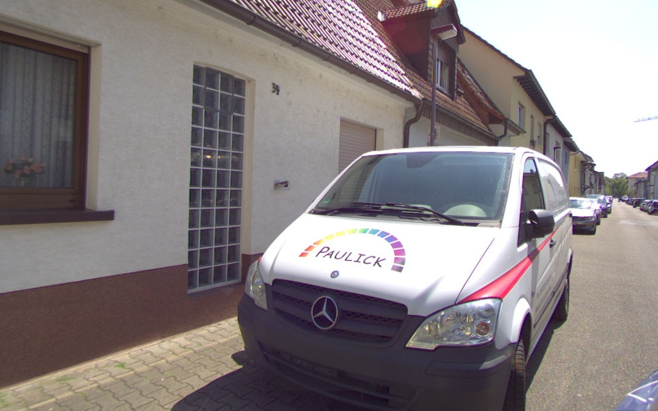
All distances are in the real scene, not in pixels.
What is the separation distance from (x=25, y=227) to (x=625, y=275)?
9537mm

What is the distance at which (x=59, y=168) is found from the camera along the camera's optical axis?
3556 mm

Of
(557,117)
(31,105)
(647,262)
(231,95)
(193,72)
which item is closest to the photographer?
(31,105)

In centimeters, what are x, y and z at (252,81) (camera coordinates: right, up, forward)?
(-90, 139, 484)

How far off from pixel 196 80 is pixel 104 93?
1.09 metres

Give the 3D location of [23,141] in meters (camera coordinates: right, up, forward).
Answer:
(-2.54, 0.51, 3.34)

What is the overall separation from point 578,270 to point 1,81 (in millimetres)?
9608

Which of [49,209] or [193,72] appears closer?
[49,209]

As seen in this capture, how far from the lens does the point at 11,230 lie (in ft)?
9.22

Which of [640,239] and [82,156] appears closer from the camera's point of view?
[82,156]

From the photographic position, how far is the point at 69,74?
11.5 ft

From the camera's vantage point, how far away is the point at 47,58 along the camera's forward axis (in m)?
3.32

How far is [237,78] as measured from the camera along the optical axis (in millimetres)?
4661

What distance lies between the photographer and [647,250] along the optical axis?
41.2ft

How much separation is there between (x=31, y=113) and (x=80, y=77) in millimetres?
530

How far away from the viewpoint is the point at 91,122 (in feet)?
11.0

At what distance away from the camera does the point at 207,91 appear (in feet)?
14.3

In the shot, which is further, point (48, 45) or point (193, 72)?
point (193, 72)

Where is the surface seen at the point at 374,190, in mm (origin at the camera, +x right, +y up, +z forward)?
(487, 159, 4722)

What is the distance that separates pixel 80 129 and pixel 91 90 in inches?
12.8

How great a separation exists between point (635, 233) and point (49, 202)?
21112mm

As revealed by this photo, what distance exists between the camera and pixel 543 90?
20.3m

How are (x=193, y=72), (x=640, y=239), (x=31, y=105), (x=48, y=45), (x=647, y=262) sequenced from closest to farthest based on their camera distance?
(x=48, y=45)
(x=31, y=105)
(x=193, y=72)
(x=647, y=262)
(x=640, y=239)
